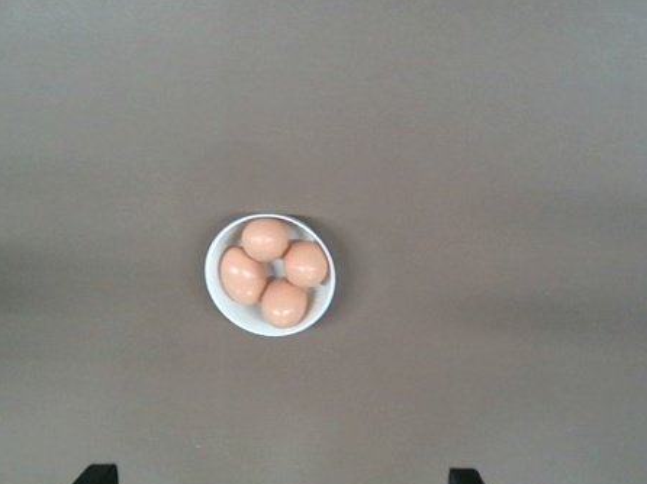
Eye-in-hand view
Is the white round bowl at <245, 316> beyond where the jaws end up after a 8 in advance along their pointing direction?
yes

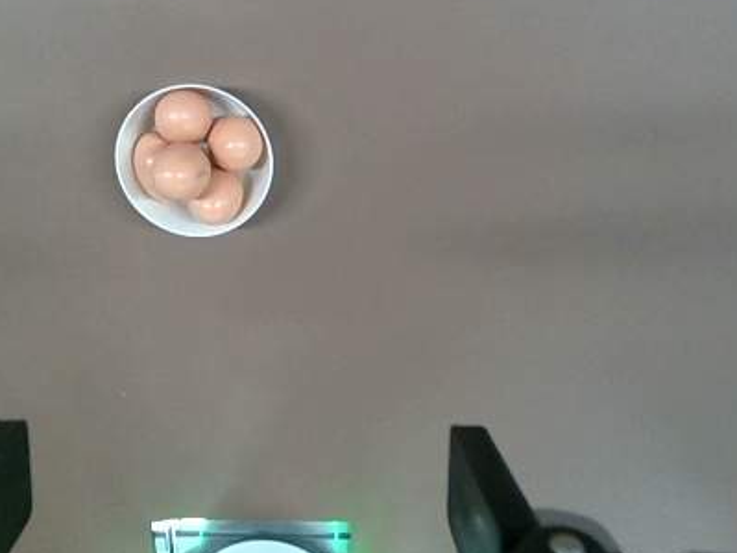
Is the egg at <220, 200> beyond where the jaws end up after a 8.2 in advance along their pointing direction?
yes

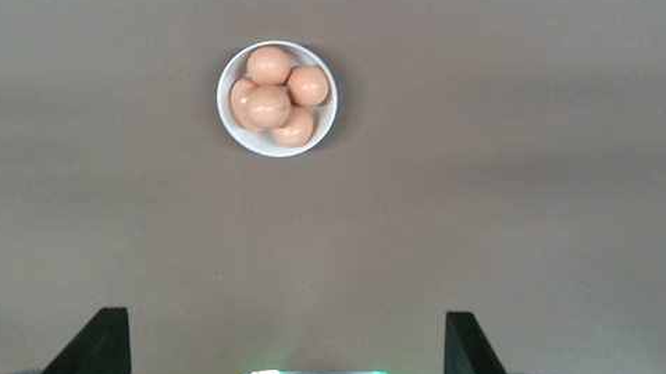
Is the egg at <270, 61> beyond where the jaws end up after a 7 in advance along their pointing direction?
yes

